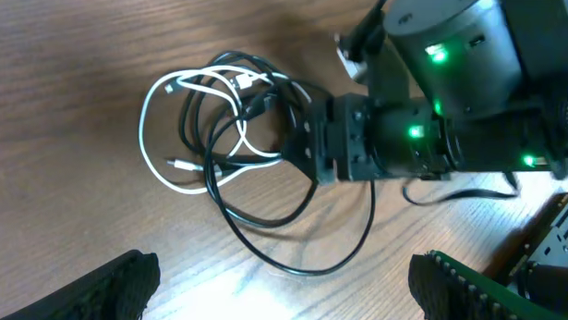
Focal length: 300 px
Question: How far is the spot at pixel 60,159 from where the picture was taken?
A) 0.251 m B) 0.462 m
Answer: A)

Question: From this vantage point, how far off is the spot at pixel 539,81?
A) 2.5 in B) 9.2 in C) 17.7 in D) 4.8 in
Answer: D)

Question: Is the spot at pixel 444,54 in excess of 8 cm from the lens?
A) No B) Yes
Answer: B)

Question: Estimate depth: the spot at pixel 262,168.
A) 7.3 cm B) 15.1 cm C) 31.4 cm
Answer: C)

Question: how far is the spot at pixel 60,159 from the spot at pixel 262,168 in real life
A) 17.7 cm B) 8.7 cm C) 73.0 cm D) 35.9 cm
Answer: A)

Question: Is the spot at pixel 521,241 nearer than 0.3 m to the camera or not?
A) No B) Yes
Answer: A)

